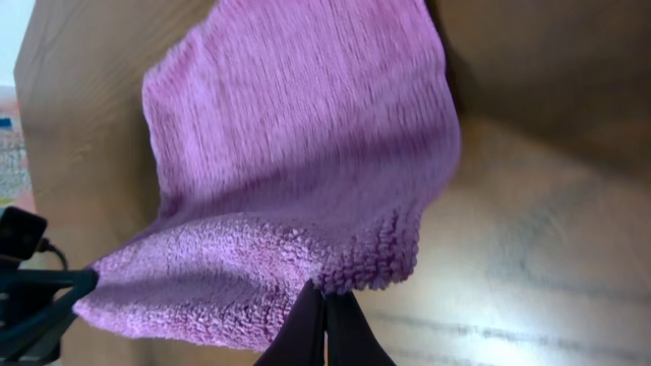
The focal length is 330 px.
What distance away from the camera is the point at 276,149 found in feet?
0.754

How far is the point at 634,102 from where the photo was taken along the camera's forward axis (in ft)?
0.383

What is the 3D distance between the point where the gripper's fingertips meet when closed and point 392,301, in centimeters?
10.6

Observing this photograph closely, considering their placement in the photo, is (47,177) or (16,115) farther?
(16,115)

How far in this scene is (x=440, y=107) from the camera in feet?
0.510

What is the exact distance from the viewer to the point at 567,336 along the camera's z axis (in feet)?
0.445

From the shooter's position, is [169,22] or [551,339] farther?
[169,22]

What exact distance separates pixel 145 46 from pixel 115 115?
12.3cm

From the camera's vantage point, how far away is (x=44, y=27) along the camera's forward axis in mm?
611

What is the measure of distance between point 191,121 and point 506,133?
0.829 ft

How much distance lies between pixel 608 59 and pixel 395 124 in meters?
0.086

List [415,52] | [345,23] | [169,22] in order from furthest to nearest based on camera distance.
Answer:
[169,22] → [345,23] → [415,52]

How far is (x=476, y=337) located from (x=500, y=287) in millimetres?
30

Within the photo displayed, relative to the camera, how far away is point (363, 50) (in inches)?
7.07

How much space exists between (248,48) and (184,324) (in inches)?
7.30

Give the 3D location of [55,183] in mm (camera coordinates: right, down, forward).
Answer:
(-542, 4, 662)

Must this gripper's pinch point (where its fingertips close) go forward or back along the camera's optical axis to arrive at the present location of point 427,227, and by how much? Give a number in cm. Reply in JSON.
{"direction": "forward", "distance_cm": 7.5}

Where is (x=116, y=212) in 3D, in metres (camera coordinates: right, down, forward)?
(-0.286, 0.044, 0.455)

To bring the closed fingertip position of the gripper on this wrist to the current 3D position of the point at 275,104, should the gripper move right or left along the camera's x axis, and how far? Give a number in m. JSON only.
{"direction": "left", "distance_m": 0.032}

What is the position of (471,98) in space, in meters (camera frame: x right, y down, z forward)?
(0.069, -0.038, 0.151)

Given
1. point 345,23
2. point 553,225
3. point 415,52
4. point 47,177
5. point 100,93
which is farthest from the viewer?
point 47,177

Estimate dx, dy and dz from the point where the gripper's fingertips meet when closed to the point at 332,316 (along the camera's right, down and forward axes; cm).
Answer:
(0.2, -0.6, -2.5)

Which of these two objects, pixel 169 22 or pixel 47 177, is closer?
pixel 169 22

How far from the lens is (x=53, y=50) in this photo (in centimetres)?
58.9

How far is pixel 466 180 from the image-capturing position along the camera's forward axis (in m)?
0.156

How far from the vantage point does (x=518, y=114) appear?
0.458 ft

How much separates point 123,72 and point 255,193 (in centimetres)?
28.5
